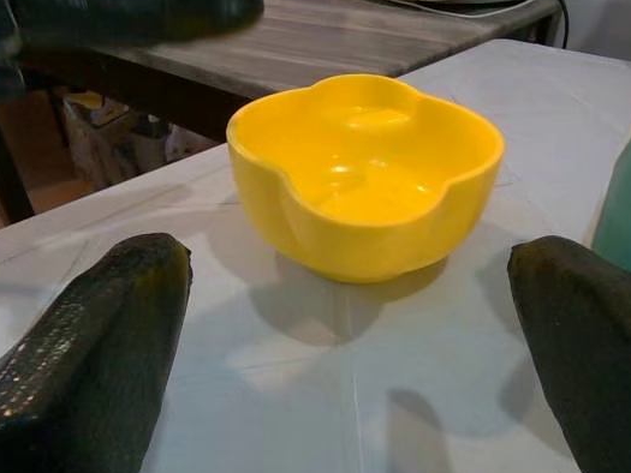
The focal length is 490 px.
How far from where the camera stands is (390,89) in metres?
0.244

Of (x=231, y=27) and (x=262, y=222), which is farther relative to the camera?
(x=262, y=222)

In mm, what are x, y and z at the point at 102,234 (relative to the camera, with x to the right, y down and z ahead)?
(-101, -1, 237)

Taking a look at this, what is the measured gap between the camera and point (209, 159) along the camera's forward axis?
12.13 inches

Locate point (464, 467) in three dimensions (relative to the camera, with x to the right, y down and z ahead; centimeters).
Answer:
(4.4, 6.8, 14.1)

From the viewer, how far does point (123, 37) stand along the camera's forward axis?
5.52 inches

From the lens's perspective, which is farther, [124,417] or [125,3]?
[125,3]

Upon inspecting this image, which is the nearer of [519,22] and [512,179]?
[512,179]

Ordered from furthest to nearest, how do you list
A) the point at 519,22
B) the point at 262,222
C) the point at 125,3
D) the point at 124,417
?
1. the point at 519,22
2. the point at 262,222
3. the point at 125,3
4. the point at 124,417

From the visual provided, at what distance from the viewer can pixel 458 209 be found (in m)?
0.168

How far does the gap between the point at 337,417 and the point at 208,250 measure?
10.5 cm

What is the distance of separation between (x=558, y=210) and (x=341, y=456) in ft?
0.623

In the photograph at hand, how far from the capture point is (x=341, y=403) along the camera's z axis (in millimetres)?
160

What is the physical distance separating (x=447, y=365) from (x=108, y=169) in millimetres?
1376

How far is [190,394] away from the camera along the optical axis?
16.3 cm

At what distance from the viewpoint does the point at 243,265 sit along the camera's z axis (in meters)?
0.220

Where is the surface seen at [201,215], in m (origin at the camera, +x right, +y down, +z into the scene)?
(-0.058, -0.011, 0.253)

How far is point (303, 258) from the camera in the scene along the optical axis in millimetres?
184

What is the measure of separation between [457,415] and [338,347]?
1.89 inches

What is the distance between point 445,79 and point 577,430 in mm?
431

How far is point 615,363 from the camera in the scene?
0.065 metres

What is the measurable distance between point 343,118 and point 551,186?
134mm

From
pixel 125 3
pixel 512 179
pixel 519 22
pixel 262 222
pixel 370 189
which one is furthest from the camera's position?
pixel 519 22
